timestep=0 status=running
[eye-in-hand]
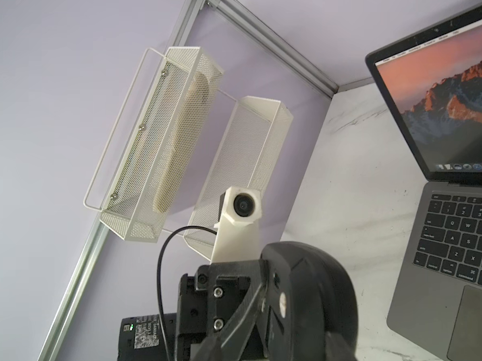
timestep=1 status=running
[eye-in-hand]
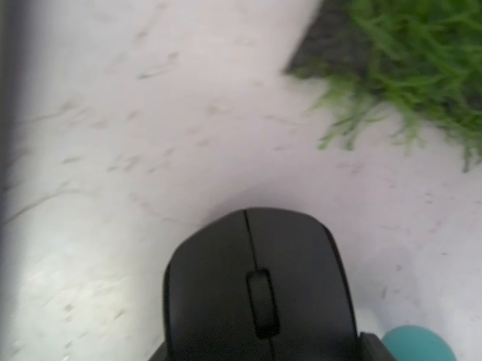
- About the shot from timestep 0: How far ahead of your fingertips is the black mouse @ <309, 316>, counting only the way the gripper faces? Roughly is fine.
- 12 millimeters.
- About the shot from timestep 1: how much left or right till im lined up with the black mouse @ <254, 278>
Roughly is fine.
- 4 millimeters left.
